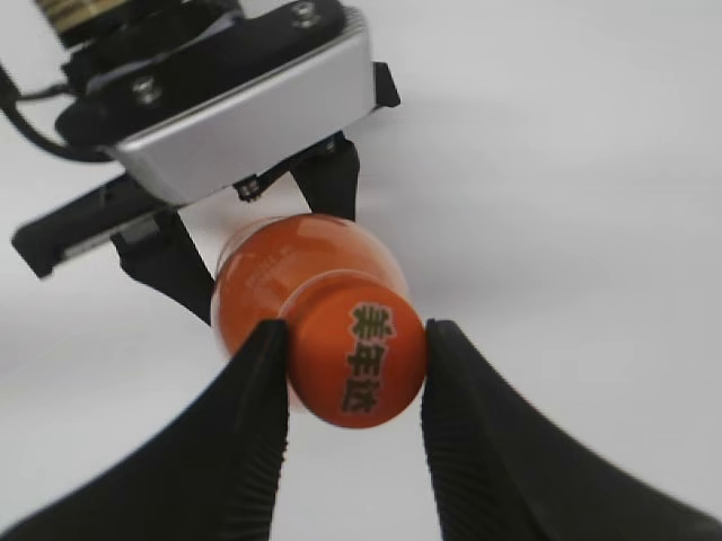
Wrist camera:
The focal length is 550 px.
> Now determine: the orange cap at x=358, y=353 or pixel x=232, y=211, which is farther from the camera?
pixel x=232, y=211
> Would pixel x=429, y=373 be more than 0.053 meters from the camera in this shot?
yes
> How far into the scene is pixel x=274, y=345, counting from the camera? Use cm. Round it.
10
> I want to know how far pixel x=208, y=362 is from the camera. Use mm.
336
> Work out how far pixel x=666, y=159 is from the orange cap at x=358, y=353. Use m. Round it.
0.38
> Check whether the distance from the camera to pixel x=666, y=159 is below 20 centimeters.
no
